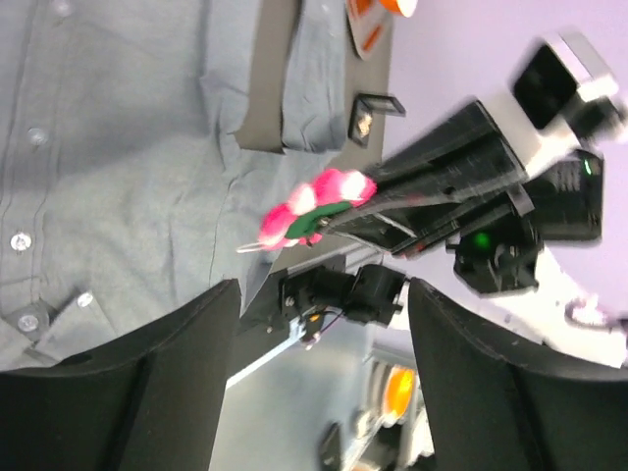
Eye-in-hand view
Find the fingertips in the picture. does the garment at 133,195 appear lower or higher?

Higher.

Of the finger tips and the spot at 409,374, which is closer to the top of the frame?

The finger tips.

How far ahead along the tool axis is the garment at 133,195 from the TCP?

14.9 cm.

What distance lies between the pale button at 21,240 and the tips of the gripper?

23.7 cm.

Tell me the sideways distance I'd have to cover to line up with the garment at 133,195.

Left: 15.8 cm.

